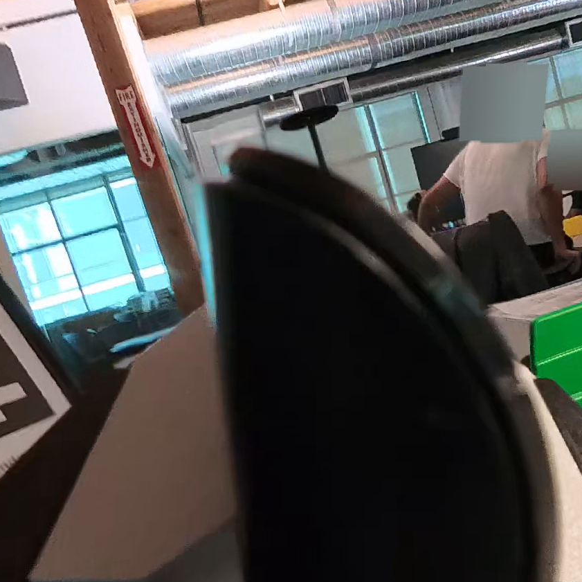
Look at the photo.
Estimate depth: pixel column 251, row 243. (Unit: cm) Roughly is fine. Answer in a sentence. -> The distance from the camera to pixel column 251, row 243 is 5 cm.
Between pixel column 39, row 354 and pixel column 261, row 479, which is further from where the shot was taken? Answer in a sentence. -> Between pixel column 261, row 479 and pixel column 39, row 354, the object deeper in the scene is pixel column 39, row 354.
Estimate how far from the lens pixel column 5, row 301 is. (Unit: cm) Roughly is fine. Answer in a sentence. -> The range from the camera to pixel column 5, row 301 is 77 cm.
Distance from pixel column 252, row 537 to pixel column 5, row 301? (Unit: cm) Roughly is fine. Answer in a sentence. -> A string stretched from pixel column 5, row 301 to pixel column 252, row 537 would measure 80 cm.
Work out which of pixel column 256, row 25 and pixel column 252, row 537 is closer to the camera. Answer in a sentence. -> Comparing pixel column 256, row 25 and pixel column 252, row 537, the smaller distance from the camera belongs to pixel column 252, row 537.
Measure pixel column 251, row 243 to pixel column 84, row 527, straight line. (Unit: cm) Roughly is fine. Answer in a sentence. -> Measured point to point, pixel column 251, row 243 and pixel column 84, row 527 are 4 cm apart.
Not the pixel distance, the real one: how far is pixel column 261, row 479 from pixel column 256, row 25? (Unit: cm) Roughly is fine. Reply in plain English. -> Straight-line distance, pixel column 261, row 479 to pixel column 256, row 25: 507 cm.
